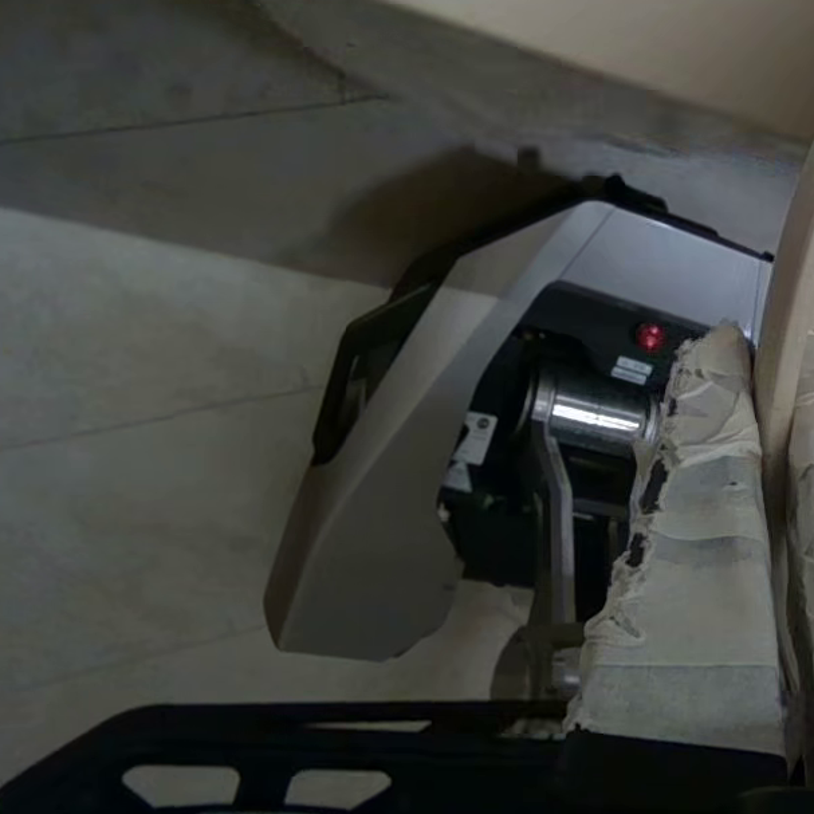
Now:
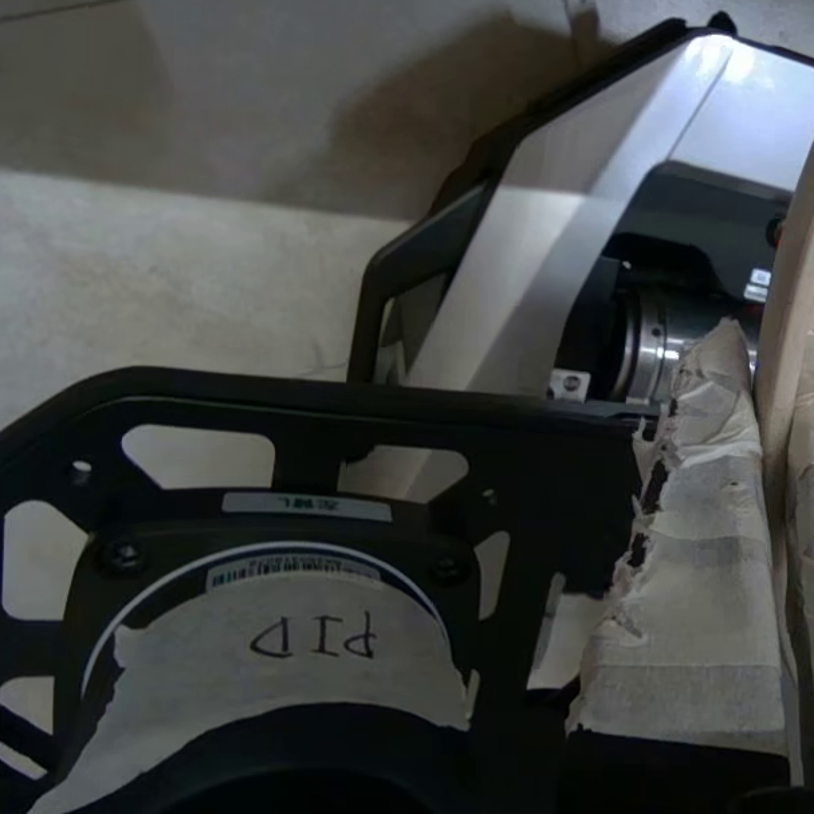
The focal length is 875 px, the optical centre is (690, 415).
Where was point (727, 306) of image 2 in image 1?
[601, 381]
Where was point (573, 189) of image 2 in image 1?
[491, 293]
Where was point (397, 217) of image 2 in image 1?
[377, 284]
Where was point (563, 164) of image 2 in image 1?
[486, 276]
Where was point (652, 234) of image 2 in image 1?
[547, 327]
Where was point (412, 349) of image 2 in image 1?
[372, 384]
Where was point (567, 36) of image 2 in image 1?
[515, 167]
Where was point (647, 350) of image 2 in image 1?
[540, 404]
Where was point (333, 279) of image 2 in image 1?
[322, 325]
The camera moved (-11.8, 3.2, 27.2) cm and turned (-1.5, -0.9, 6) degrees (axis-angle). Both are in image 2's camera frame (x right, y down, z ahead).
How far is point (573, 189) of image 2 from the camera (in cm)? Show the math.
In image 1: (491, 293)
Lens distortion: small
Corrected for the turn = (491, 293) rotated by (1.5, 0.9, -6) degrees = (492, 291)
Parallax in y = 291 - 189 = 102 px
Pixels from centre = 291 - 415 = -124 px
Depth = (focal length · move down - pixels from centre · move ahead) / parallax = (875 · 3.2 - (-124) · 27.2) / 102 = (2800 - (-3372.8)) / 102 = 6172.8 / 102 = 60.5 cm
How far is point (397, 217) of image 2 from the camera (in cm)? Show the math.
In image 1: (377, 284)
Lens distortion: small
Corrected for the turn = (377, 284) rotated by (1.5, 0.9, -6) degrees = (378, 294)
Parallax in y = 294 - 217 = 77 px
Pixels from centre = 294 - 415 = -121 px
Depth = (focal length · move down - pixels from centre · move ahead) / parallax = (875 · 3.2 - (-121) · 27.2) / 77 = (2800 - (-3291.2)) / 77 = 6091.2 / 77 = 79.1 cm
